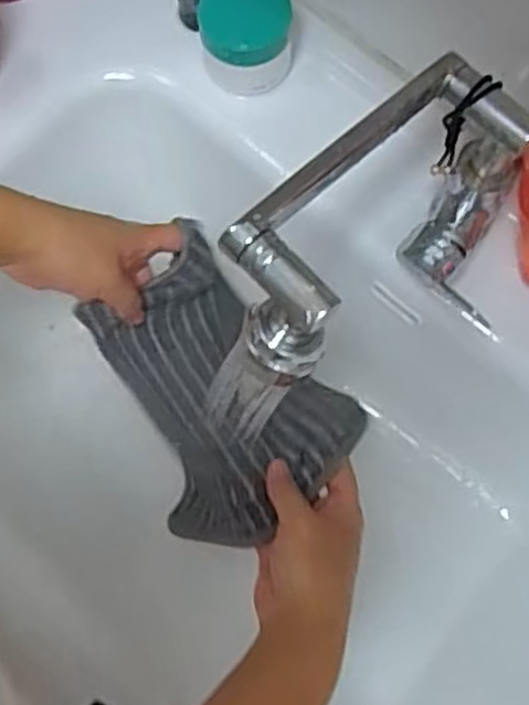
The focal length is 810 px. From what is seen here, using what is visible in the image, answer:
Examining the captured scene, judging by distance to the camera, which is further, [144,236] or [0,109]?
[0,109]

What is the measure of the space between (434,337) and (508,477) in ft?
0.407

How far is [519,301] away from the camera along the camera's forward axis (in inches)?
24.45

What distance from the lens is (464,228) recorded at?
53.8cm

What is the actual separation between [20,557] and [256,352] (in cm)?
25.7

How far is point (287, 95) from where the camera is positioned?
2.036 feet

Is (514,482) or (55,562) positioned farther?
(514,482)

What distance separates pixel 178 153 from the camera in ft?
2.102

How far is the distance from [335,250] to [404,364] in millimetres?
115

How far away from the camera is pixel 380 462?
67.1 centimetres

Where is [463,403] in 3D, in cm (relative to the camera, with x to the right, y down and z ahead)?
(16.1, 4.0, 65.0)

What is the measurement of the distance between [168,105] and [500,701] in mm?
509

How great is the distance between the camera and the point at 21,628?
21.25 inches

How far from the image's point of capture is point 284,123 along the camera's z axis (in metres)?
0.625

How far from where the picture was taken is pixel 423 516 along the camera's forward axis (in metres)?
0.655

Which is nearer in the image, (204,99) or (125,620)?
(125,620)

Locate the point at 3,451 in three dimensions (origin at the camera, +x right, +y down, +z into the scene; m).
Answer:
(-0.196, 0.074, 0.618)

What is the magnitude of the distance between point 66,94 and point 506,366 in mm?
412

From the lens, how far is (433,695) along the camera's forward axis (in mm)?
597

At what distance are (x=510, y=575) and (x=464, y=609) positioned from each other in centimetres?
4.4

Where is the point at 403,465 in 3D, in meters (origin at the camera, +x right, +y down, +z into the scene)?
(0.115, 0.091, 0.665)
